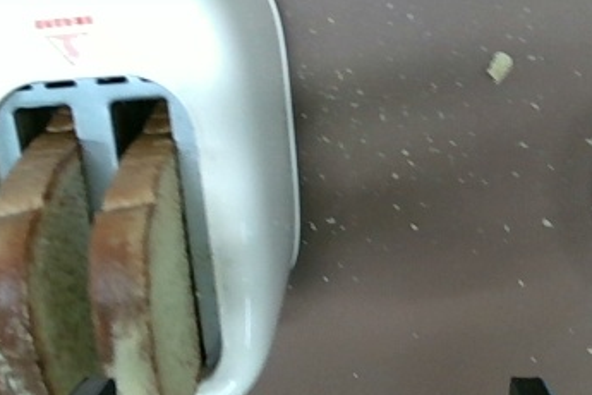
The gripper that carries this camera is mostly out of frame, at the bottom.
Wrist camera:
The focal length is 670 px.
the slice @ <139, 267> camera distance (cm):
22
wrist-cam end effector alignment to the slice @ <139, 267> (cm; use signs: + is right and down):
-6, -2
